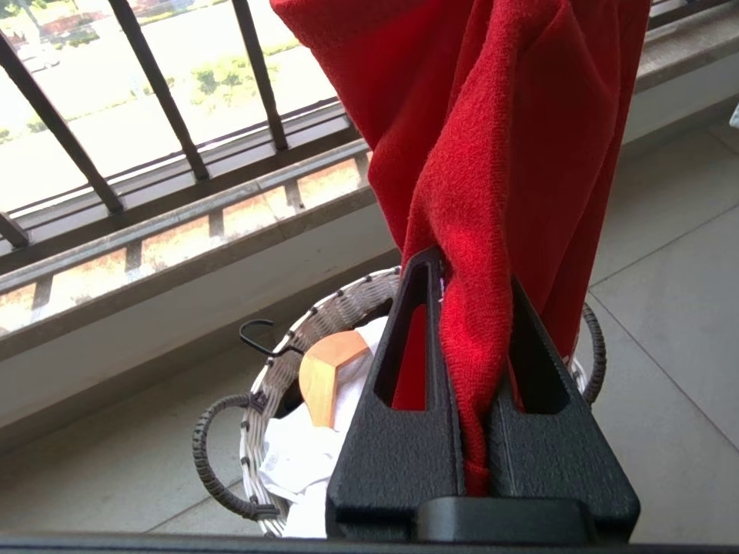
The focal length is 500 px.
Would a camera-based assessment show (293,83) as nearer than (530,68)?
No

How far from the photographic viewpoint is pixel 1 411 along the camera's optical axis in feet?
2.695

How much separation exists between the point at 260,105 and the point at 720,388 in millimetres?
926

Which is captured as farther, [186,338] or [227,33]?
[186,338]

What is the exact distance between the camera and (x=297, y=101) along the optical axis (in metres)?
0.822

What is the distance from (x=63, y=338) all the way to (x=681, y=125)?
1334mm

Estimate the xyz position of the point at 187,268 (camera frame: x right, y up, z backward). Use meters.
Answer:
(-0.270, 0.012, -0.770)

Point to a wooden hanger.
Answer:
[326,372]

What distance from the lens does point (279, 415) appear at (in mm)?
599

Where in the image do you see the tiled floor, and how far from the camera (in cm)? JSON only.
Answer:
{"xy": [727, 324], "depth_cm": 91.1}

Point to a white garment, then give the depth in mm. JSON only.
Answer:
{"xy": [295, 462], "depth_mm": 528}

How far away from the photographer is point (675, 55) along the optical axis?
93.9 cm

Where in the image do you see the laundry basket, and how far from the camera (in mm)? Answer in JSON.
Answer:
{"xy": [281, 362], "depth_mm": 604}

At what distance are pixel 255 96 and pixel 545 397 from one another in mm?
762

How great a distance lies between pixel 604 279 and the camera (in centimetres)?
99.7

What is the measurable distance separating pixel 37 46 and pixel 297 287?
50.9cm

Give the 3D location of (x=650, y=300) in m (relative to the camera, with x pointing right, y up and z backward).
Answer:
(0.568, -0.047, -0.960)

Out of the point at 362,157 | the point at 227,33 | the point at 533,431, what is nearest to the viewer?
the point at 533,431

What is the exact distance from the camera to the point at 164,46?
0.657 m

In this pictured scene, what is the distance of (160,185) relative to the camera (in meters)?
0.776

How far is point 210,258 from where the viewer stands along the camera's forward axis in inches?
30.52
